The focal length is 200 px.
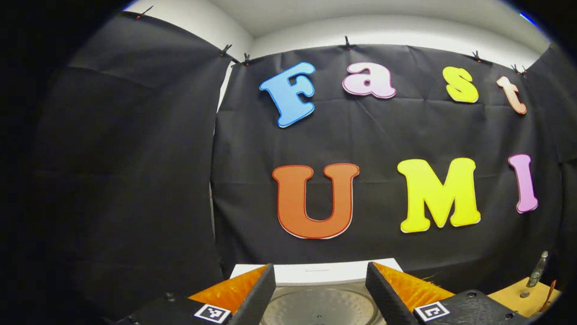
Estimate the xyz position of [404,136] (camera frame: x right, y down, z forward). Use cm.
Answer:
(41.3, -11.9, 60.6)

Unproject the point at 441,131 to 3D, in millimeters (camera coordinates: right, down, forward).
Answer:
(556, -152, 547)

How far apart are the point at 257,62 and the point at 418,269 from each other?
128.8cm

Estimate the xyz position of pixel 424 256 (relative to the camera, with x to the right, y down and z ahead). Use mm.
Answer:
(446, 355, 453)

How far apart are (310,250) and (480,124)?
0.876 metres

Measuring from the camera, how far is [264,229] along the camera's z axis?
25.78 inches

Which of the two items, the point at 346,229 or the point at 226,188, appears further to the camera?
the point at 226,188

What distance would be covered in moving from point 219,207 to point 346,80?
78.2cm

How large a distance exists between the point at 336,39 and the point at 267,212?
43.03 inches

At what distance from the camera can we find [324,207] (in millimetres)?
633

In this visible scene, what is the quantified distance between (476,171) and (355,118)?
1.729ft

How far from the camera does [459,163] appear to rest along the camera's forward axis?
1.611 feet

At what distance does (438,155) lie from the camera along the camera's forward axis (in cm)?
53.6

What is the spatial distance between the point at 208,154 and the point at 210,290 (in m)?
0.718

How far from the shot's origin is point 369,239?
546mm

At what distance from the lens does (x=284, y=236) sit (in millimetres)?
630

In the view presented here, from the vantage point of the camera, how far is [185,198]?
612 mm

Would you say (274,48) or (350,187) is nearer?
(350,187)

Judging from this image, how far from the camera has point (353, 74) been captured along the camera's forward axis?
733 millimetres

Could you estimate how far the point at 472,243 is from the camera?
37.6 cm
